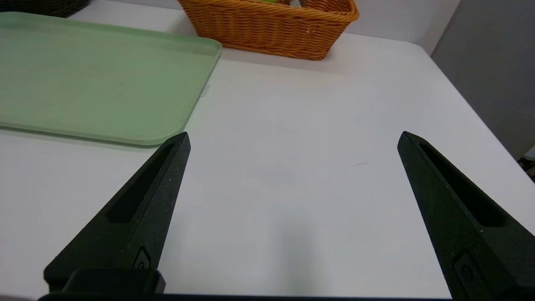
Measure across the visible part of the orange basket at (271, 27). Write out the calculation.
Actual span: about 24.4 cm
Opposite edges: (195, 30), (344, 30)
Apparent span = 344 - 195 = 149 px
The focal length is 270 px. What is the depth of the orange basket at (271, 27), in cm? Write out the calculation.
Depth = focal length * actual span / apparent span = 270 * 24.4 / 149 = 44.2 cm
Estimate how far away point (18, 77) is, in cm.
34.3
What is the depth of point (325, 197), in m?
0.261
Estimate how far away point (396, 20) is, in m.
0.566
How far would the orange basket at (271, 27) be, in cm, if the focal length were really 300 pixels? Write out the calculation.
Depth = focal length * actual span / apparent span = 300 * 24.4 / 149 = 49.1 cm
